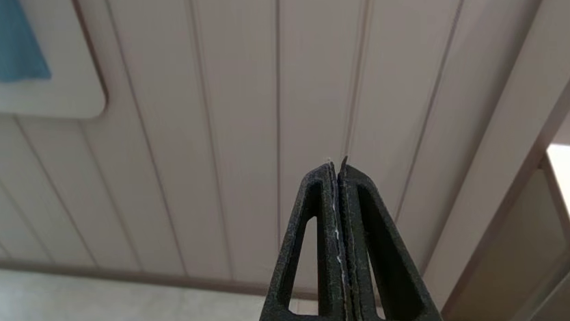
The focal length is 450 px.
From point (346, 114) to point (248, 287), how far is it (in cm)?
60.6

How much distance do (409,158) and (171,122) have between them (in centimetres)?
42.2

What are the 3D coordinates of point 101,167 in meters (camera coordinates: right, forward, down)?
(-0.359, 0.890, 0.015)

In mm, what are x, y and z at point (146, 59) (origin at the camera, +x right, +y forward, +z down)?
(-213, 712, -155)

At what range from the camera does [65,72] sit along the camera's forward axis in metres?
0.726

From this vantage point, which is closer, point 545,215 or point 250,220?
point 545,215

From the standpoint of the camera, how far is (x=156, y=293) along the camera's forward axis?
3.750 feet

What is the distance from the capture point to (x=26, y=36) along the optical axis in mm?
680

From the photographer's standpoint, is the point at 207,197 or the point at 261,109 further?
the point at 207,197

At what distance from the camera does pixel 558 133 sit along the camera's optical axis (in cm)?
52.1

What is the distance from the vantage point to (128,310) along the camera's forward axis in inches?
43.58

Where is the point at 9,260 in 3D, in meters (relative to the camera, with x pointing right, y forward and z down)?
(-0.728, 1.178, 0.265)

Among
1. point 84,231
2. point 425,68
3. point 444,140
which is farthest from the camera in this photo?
point 84,231

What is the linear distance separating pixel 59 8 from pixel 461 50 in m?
0.571

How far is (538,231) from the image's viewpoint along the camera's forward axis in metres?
0.831

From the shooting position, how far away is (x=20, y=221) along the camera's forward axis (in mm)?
1048

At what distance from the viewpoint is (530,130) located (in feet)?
1.690

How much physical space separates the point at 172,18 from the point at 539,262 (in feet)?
2.762

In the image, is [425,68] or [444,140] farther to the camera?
[444,140]

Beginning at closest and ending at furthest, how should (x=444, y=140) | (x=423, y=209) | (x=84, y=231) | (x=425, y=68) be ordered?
(x=425, y=68)
(x=444, y=140)
(x=423, y=209)
(x=84, y=231)

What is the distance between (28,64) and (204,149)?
30.3 cm

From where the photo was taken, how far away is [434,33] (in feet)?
2.058

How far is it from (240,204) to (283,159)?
0.167 metres
